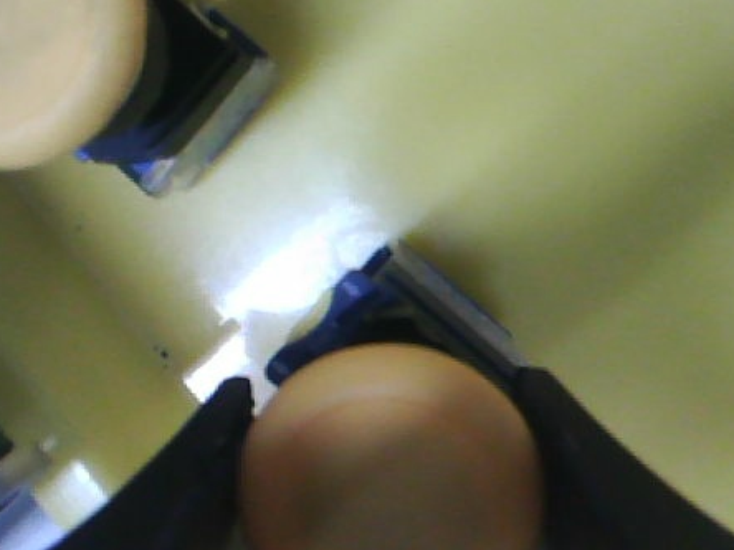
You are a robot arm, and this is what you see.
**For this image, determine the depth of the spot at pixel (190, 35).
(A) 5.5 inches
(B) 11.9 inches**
A

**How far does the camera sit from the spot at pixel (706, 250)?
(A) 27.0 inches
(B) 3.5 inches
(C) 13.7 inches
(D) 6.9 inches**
D

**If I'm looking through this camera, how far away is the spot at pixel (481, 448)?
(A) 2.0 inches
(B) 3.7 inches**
B

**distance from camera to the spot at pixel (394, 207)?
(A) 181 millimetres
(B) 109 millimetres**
A

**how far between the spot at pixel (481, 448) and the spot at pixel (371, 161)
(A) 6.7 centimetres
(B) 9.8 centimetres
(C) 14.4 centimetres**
B

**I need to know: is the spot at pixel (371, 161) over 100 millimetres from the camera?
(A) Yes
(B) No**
A

